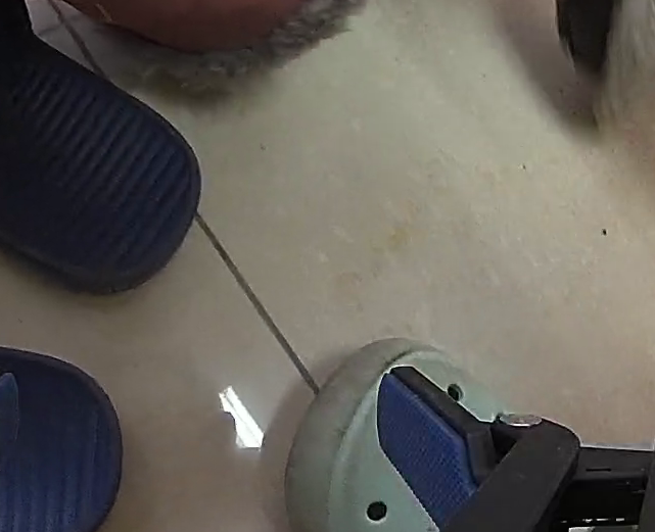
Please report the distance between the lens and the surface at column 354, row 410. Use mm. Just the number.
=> 223
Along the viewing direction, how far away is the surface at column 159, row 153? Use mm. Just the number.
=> 237
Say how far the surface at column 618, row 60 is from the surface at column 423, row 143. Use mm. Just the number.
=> 87
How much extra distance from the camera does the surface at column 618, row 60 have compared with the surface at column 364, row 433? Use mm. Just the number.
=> 63
